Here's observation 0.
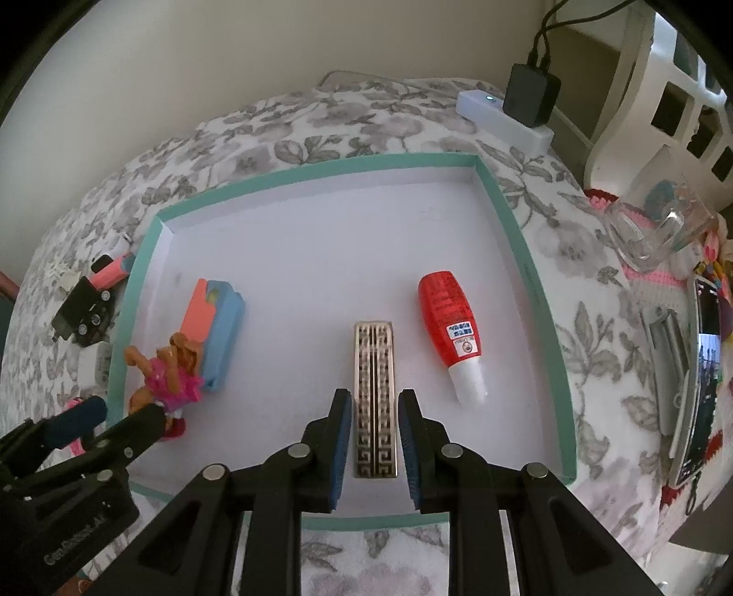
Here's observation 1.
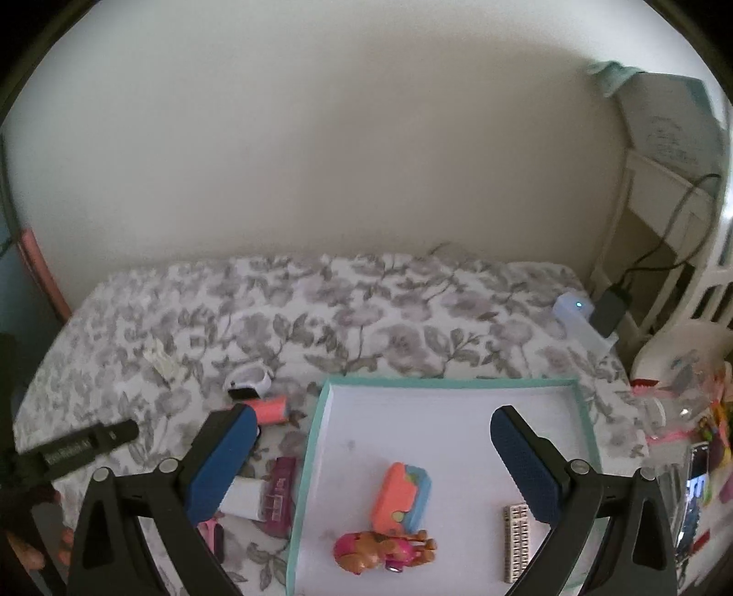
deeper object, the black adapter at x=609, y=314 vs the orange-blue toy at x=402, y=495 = black adapter
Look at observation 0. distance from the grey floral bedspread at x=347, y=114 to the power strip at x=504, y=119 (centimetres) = 18.1
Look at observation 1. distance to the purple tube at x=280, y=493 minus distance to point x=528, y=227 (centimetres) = -23.7
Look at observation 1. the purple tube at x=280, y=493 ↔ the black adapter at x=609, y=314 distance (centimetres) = 45.2
